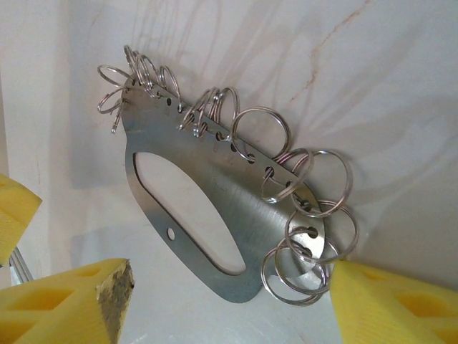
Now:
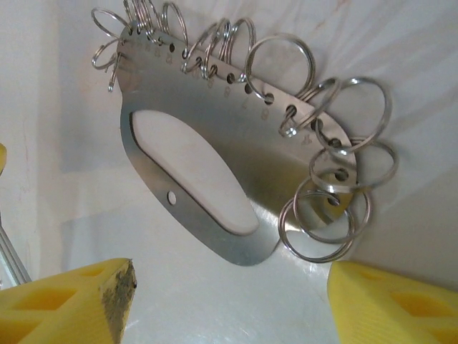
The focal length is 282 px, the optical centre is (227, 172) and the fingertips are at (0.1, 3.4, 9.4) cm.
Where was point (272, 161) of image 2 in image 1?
[255, 214]
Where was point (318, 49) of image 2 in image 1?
[292, 119]
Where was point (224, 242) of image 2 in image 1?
[217, 279]
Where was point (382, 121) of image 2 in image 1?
[345, 190]
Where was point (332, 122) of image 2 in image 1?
[304, 187]
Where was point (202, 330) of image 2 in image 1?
out of view
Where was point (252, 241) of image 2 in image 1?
[241, 281]
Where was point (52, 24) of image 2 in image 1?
[63, 66]
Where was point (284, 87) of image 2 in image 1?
[264, 149]
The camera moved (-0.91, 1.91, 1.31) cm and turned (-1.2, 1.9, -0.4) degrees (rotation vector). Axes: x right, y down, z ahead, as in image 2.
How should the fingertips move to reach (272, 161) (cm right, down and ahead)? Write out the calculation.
Same point in image 1: (255, 214)
Lens distortion: small
Without the rotation = (255, 214) rotated by (1.2, -1.9, 0.4) degrees = (245, 208)
Parallax in y = 208 - 161 = 47 px
Pixels from centre = 208 - 172 = 36 px
Depth = (focal length * move down - pixels from centre * move ahead) / parallax = (282 * 1.91 - 36 * 1.31) / 47 = (538.62 - 47.16) / 47 = 491.46 / 47 = 10.5 cm
Right of the camera = (x - centre x) * depth / focal length = (272 - 227) * 10.5 / 282 = 1.7 cm
Down from the camera = (y - centre y) * depth / focal length = (161 - 172) * 10.5 / 282 = -0.4 cm
From the fingertips = (right, down, depth) - fingertips = (1.7, -0.4, 10.5) - (0.1, 3.4, 9.4) = (1.6, -3.8, 1.1) cm
Would the fingertips close on that exact spot? no
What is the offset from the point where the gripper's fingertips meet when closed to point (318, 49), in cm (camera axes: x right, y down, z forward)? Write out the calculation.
Same point in image 1: (292, 119)
Lens distortion: small
Without the rotation = (292, 119) rotated by (1.2, -1.9, 0.4) degrees = (283, 114)
Parallax in y = 114 - 49 = 65 px
Pixels from centre = 114 - 172 = -58 px
Depth = (focal length * move down - pixels from centre * move ahead) / parallax = (282 * 1.91 - (-58) * 1.31) / 65 = (538.62 - (-75.98)) / 65 = 614.6 / 65 = 9.5 cm
Right of the camera = (x - centre x) * depth / focal length = (318 - 227) * 9.5 / 282 = 3.1 cm
Down from the camera = (y - centre y) * depth / focal length = (49 - 172) * 9.5 / 282 = -4.1 cm
From the fingertips = (right, down, depth) - fingertips = (3.1, -4.1, 9.5) - (0.1, 3.4, 9.4) = (3.0, -7.5, 0.1) cm
Would the fingertips close on that exact spot? no
